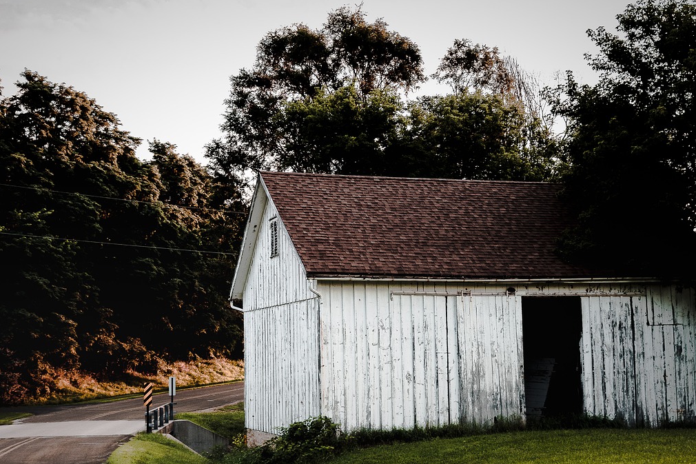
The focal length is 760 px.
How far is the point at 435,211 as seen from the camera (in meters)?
20.9

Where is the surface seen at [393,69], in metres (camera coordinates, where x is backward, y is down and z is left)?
(-43.27, -9.13, -2.54)

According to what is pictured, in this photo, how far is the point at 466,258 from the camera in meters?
18.5

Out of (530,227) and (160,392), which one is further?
(160,392)

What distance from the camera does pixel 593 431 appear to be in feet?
53.1

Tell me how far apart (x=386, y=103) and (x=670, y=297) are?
19327 mm

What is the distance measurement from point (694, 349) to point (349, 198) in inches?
375

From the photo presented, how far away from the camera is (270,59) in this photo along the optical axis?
141 ft

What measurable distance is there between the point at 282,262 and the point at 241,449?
4.93 meters

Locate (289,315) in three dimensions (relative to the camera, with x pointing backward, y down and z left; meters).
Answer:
(-19.23, 2.11, 1.49)

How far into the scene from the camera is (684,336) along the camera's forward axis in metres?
18.7

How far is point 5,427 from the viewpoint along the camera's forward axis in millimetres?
28794

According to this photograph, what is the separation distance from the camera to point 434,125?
1432 inches

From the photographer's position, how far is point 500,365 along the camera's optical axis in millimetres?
17797

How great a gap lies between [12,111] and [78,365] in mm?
14477

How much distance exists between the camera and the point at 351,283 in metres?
17.4

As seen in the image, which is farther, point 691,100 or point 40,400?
point 40,400

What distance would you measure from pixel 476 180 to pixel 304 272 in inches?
296

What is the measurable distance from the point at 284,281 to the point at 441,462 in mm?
7389

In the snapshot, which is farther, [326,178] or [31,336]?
[31,336]

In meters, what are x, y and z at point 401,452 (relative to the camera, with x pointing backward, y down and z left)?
(-14.98, 4.37, -1.06)

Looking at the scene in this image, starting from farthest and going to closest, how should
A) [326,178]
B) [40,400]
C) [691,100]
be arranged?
[40,400] > [326,178] > [691,100]

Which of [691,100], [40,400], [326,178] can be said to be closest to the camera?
[691,100]
